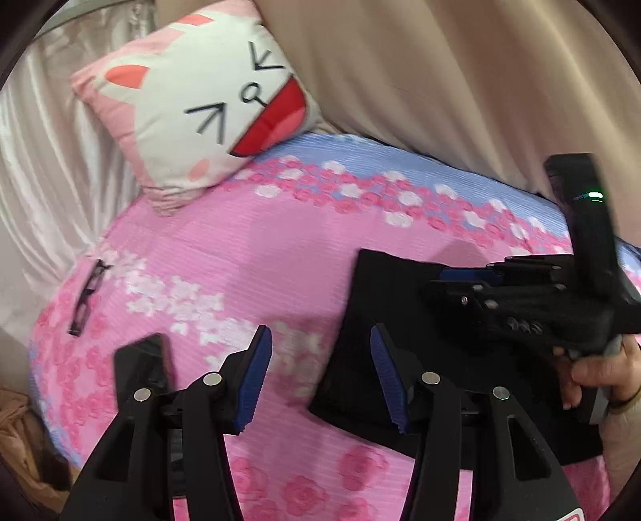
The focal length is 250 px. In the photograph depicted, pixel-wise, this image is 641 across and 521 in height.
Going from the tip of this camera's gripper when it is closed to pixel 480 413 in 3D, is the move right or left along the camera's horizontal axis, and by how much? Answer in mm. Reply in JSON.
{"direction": "right", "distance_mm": 53}

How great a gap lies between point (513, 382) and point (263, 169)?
47.3 cm

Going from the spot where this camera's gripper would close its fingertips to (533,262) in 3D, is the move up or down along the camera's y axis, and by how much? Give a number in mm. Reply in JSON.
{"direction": "up", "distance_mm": 40}

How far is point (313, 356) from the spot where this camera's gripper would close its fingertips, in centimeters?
8.8

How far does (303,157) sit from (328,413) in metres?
0.413

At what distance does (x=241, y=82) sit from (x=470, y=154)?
1.366 feet

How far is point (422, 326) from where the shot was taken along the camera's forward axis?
0.690 feet

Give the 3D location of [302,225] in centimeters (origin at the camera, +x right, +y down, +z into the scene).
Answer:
(-2.4, -5.5, 31.3)

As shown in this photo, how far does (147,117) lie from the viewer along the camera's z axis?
23.6 cm

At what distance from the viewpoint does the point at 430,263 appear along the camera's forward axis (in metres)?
0.254

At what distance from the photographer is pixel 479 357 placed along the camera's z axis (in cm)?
18.5

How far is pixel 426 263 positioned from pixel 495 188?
29.7 centimetres

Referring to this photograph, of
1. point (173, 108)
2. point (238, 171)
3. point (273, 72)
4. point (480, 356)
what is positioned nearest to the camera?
point (480, 356)

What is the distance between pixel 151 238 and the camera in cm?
31.3

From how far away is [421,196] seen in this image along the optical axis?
35.3cm

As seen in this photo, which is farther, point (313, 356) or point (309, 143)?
point (309, 143)

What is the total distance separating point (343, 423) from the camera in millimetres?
168

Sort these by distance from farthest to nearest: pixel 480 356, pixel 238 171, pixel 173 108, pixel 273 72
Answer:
pixel 238 171 > pixel 273 72 > pixel 173 108 > pixel 480 356

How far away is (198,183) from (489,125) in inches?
19.61

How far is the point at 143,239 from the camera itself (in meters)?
0.313

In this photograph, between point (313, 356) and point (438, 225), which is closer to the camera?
point (313, 356)

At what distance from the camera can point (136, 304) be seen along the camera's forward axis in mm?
241

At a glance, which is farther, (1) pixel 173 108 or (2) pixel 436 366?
(1) pixel 173 108

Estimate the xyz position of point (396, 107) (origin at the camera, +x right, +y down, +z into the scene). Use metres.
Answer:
(0.133, -0.286, 0.355)

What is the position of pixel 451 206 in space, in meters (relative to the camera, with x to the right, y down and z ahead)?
(0.203, -0.097, 0.340)

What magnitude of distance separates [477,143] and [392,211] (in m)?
0.233

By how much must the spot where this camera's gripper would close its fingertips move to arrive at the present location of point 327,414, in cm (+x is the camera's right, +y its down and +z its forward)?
(0.5, 8.0, 4.2)
